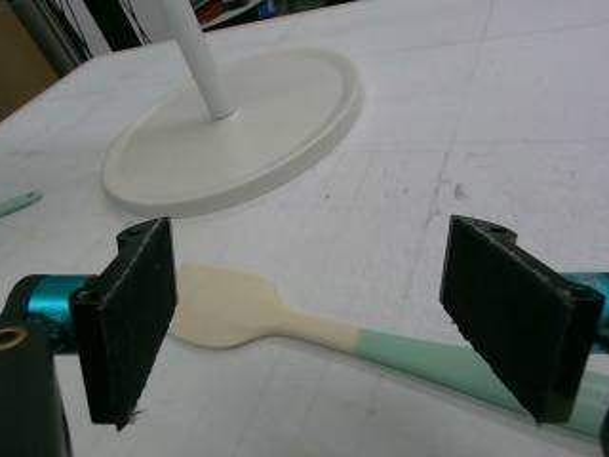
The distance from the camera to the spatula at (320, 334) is 16.5cm.
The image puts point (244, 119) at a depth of 29.8cm.
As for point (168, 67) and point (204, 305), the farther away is point (168, 67).
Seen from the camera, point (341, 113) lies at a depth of 26.3cm.
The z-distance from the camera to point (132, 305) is 7.6cm.
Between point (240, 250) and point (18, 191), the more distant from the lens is point (18, 191).
